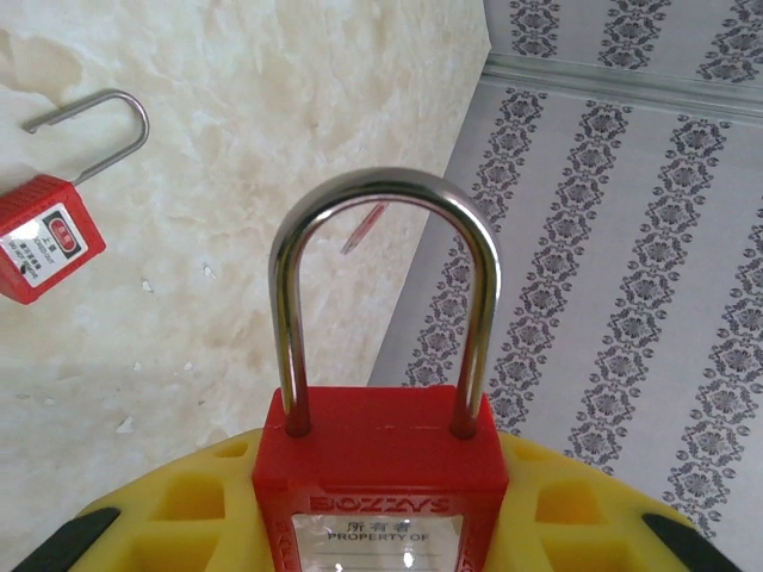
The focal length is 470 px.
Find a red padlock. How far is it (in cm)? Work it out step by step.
Position in the image: (394, 483)
Edges: (280, 370), (483, 370)
Size in pixels = 483 - 280 = 203 px
Real size ≈ 3.2 cm
Distance = focal length * real size / size in pixels = 470 * 3.2 / 203 = 7.4 cm
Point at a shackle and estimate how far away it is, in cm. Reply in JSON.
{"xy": [398, 185], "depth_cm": 6.0}
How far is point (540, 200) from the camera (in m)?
0.757
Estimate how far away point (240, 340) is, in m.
0.395
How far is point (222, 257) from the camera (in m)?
0.342
